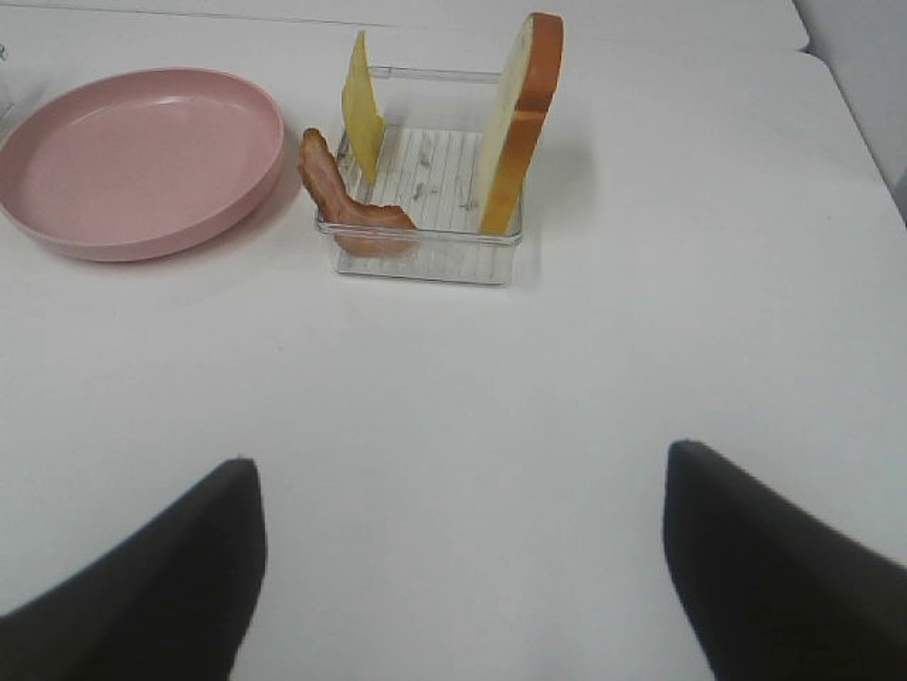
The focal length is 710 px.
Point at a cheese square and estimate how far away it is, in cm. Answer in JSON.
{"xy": [363, 121], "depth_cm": 52.8}
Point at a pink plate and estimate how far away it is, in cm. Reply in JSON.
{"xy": [85, 241], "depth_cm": 48.5}
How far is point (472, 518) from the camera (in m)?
0.369
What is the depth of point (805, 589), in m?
0.078
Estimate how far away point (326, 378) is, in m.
0.427
